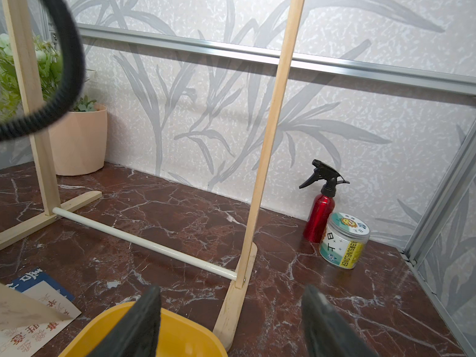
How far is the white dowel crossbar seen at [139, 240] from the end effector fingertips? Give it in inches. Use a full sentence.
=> The straight-line distance between the gripper tips and the white dowel crossbar seen at [139, 240] is 14.1 in.
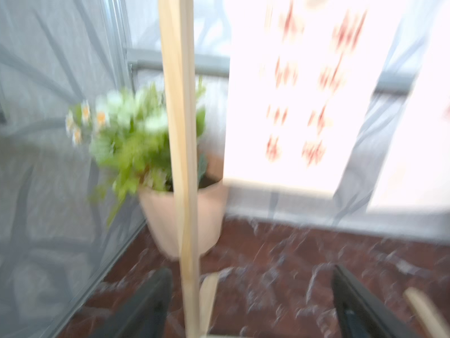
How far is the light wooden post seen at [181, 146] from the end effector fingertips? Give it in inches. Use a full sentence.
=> The straight-line distance between the gripper tips and the light wooden post seen at [181, 146] is 3.6 in.
